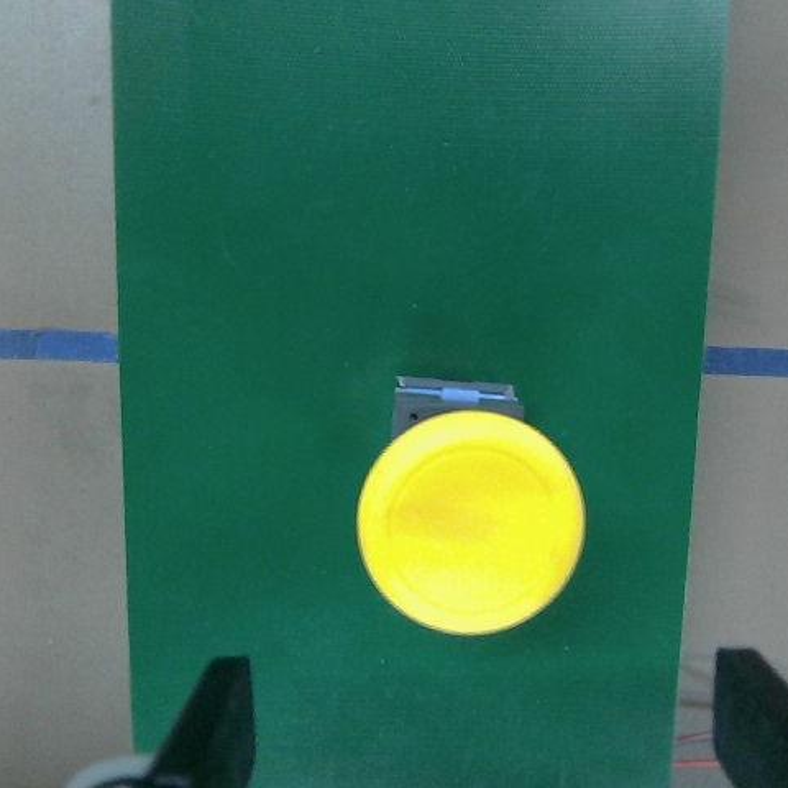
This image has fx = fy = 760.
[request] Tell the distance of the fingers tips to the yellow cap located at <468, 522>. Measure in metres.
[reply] It's 0.033 m.
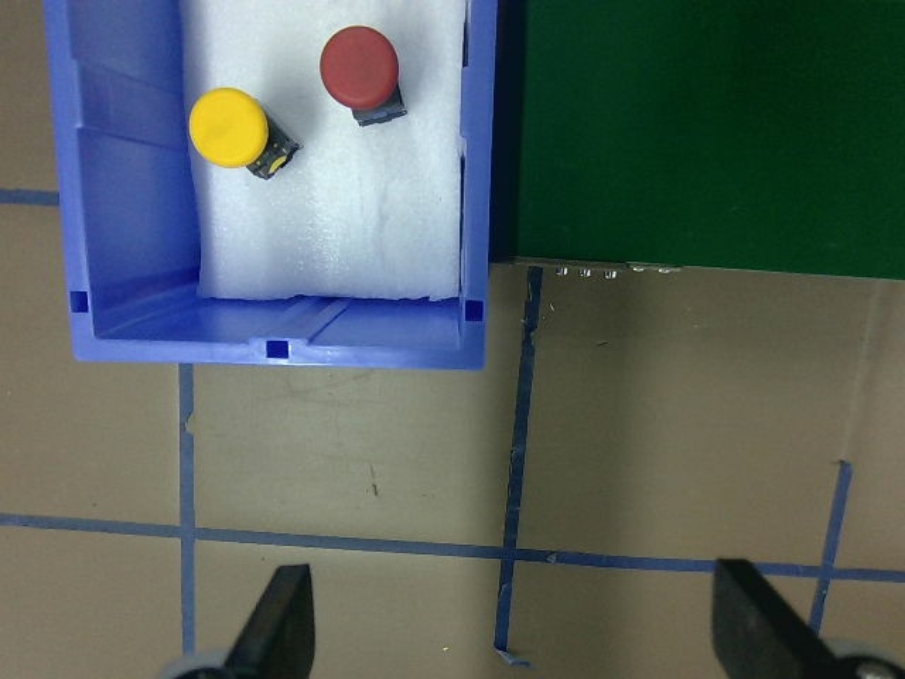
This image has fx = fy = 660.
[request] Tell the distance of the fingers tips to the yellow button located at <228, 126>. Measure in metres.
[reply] It's 0.264 m.
